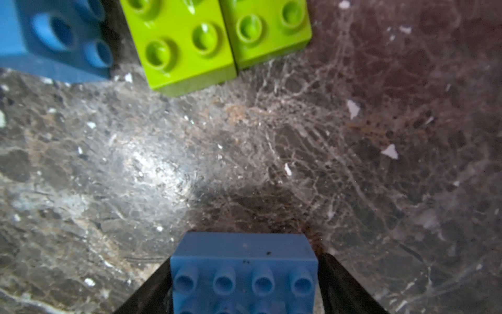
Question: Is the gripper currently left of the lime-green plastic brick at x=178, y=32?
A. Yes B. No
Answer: B. No

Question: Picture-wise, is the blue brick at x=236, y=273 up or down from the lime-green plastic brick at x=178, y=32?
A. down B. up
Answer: A. down

